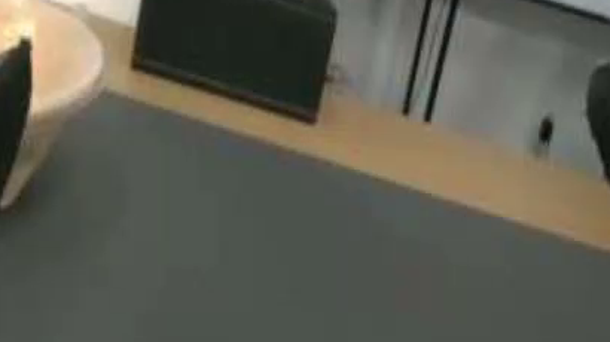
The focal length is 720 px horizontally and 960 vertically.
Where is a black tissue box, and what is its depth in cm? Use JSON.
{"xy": [220, 31], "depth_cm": 71.7}
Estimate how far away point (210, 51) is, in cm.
72.0
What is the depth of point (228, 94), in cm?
72.8
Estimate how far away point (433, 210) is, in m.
0.618
